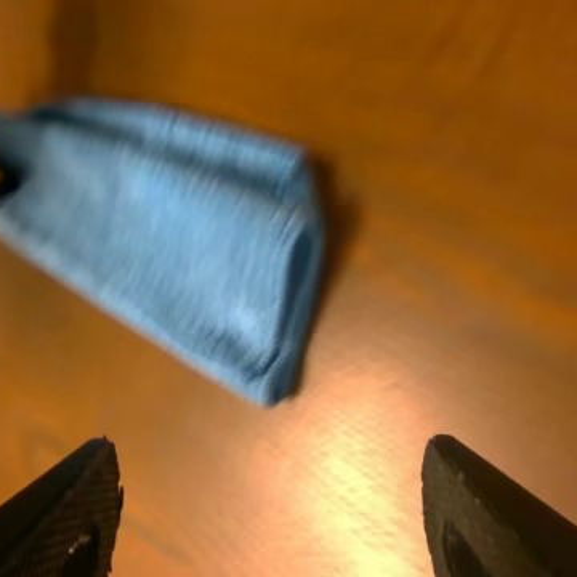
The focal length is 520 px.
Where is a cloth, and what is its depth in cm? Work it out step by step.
Pixel: (161, 213)
Endpoints: (121, 320), (182, 112)
Span in the image = sqrt((182 - 121)^2 + (320 - 112)^2) = 217 px
Actual span: about 12.5 cm
Distance = focal length * actual span / span in the image = 520 * 12.5 / 217 = 30.0 cm
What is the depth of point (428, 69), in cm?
20.1
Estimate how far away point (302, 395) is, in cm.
23.4
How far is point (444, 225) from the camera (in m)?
0.195
